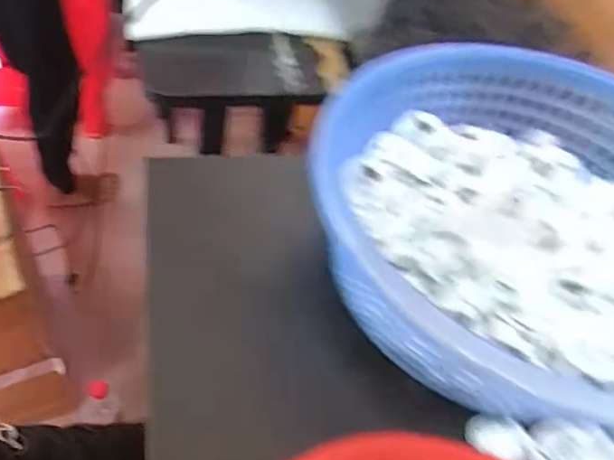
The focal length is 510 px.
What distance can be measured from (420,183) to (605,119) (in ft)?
0.487

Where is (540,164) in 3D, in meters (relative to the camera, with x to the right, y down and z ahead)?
(0.163, -0.046, 0.417)

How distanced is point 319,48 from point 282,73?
0.064 meters

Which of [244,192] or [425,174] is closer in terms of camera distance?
[425,174]

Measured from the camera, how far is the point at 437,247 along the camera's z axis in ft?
1.162

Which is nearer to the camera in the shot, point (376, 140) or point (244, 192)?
point (376, 140)

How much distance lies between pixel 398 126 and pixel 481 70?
7.1 cm

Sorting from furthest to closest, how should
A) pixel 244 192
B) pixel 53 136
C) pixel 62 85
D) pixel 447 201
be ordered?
pixel 53 136
pixel 62 85
pixel 244 192
pixel 447 201

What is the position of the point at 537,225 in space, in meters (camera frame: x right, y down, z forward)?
(0.137, -0.001, 0.351)

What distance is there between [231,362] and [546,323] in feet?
1.233

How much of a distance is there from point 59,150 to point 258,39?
70.9cm

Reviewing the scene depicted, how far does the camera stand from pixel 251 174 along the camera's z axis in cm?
46.0

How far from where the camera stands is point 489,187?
386 millimetres

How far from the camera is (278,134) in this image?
0.557 meters

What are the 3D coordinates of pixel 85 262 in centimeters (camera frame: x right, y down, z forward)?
(-55.6, 8.0, 117.9)

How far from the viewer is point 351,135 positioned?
391mm

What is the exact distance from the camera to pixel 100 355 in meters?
1.016

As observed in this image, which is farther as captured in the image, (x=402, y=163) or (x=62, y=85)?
(x=62, y=85)

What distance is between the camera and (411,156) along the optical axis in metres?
0.408

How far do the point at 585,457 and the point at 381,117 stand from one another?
0.257 meters

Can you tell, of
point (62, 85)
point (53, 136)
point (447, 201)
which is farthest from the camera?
point (53, 136)

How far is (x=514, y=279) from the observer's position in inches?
13.06

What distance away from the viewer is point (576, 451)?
33.1 cm
